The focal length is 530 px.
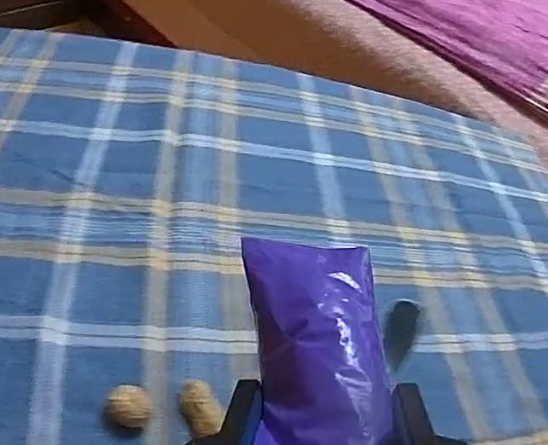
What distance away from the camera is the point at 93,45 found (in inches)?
16.09

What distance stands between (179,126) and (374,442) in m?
0.291

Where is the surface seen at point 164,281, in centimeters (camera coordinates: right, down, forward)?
(-5.4, 2.8, 25.4)

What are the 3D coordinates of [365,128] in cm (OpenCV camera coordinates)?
(7.3, -7.7, 41.4)

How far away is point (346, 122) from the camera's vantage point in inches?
16.27

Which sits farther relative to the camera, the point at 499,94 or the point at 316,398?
the point at 499,94

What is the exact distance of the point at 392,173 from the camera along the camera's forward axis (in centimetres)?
37.6

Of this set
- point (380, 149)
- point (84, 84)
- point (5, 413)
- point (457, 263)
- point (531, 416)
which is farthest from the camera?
point (380, 149)

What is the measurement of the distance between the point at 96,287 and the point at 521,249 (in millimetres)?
287

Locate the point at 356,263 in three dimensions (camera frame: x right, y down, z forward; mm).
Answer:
(20, 10, 128)

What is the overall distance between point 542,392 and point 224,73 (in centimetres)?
33.3

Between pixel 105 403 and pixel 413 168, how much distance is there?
0.282m

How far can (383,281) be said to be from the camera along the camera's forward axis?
0.292m

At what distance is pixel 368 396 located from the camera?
0.104 metres

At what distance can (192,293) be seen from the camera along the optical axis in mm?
253

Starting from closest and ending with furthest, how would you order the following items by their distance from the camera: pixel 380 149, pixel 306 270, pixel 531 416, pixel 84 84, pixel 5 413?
1. pixel 306 270
2. pixel 5 413
3. pixel 531 416
4. pixel 84 84
5. pixel 380 149

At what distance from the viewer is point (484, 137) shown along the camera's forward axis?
46.8 cm

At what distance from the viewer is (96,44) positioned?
16.12 inches

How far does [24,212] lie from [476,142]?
379 millimetres

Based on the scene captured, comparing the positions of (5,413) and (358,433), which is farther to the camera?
(5,413)

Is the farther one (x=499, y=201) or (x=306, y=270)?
(x=499, y=201)

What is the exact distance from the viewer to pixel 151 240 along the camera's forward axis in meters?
0.272

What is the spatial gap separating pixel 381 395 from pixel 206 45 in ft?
3.950
